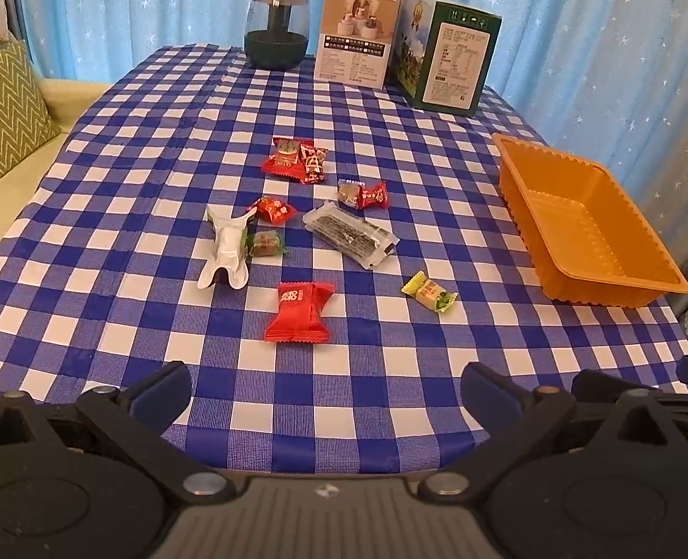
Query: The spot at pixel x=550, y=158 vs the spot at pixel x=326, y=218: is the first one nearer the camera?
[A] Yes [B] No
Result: B
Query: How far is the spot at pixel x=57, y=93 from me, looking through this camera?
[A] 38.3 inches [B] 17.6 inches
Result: A
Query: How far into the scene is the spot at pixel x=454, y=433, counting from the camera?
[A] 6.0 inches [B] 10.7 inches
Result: B
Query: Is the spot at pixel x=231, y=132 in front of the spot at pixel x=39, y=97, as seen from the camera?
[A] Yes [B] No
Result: A
